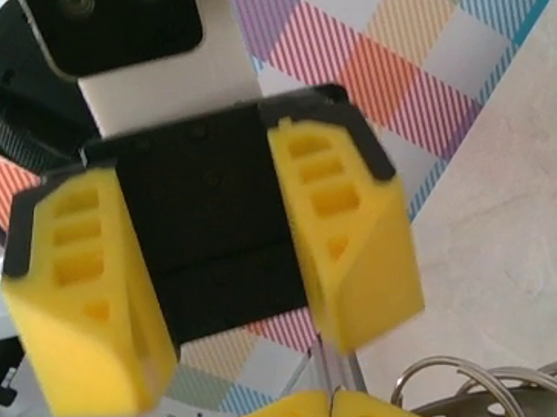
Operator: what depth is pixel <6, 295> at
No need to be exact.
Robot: 0.13 metres
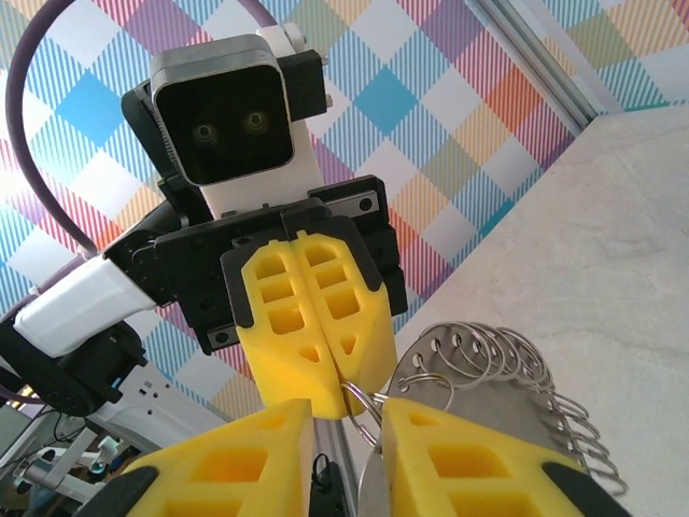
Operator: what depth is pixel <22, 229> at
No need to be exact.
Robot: 0.71 metres
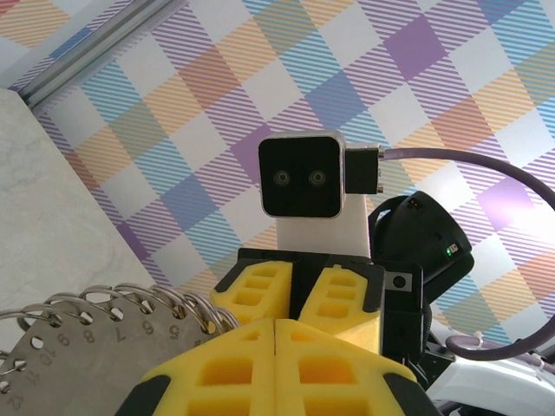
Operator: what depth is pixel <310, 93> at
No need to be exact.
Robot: 0.65 metres
